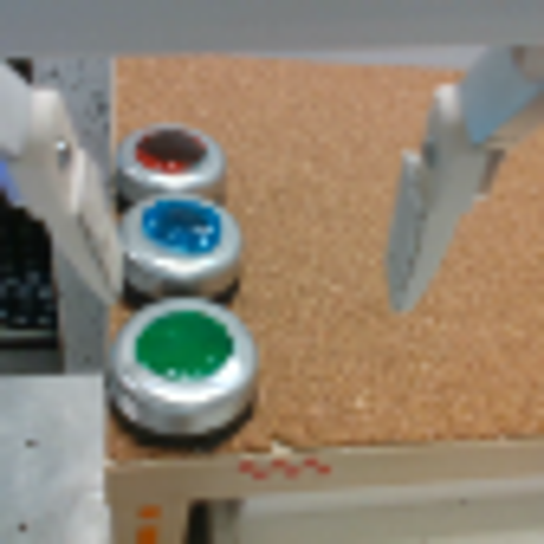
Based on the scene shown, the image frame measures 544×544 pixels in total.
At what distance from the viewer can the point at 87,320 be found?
5.168ft

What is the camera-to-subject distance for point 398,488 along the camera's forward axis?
0.414 meters

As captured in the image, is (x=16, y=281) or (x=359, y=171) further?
(x=16, y=281)

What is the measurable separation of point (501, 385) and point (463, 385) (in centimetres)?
2.2

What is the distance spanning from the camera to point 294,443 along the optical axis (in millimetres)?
326

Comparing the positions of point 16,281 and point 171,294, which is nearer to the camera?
point 171,294

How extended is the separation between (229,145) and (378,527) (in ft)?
0.926

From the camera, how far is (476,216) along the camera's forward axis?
480 mm

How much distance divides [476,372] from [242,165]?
0.220 metres

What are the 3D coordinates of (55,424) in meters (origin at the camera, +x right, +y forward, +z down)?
(-0.263, 0.808, 0.179)

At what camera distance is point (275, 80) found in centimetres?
58.6

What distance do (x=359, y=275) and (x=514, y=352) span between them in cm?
10.0

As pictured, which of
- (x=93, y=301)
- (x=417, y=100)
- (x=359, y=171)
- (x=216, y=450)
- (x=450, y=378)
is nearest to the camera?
(x=216, y=450)

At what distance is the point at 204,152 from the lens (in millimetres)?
423

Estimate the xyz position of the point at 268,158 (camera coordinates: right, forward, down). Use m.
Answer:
(-0.007, 0.499, -0.084)

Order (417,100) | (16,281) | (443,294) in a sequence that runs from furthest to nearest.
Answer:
(16,281) → (417,100) → (443,294)

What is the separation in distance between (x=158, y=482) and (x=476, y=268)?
23.9 centimetres

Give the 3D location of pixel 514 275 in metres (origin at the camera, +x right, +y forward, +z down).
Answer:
(0.151, 0.438, 0.001)

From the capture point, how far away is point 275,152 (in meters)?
0.507

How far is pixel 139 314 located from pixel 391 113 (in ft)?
1.092

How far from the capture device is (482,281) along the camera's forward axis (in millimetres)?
430

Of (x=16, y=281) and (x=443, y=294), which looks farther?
(x=16, y=281)

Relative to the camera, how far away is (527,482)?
0.445 m
